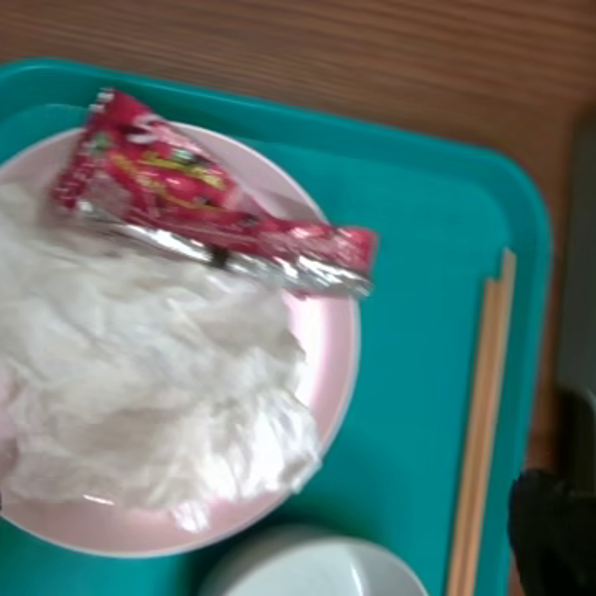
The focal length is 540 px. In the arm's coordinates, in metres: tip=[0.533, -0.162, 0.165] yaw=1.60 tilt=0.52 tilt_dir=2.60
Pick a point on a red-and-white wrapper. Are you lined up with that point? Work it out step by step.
Red-and-white wrapper: pixel (143, 182)
Spot straight below the gripper: (149, 364)
Error right in the image ~ -0.008 m
Error up in the image ~ 0.075 m
Image right, in the arm's axes = (cos(yaw), sin(yaw)) = (cos(1.60), sin(1.60)) = (-0.029, 1.000)
Image up, in the arm's axes = (-sin(yaw), cos(yaw)) = (-1.000, -0.029)
Move = error right * image right + error up * image up = -0.008 * (-0.029, 1.000) + 0.075 * (-1.000, -0.029) = (-0.075, -0.010) m
New position = tip + move = (0.533, -0.162) + (-0.075, -0.010) = (0.458, -0.172) m
Length of the move = sqrt((-0.075)**2 + (-0.010)**2) = 0.076 m
Lined up (within 0.02 m)? 0.076 >= 0.02, so no
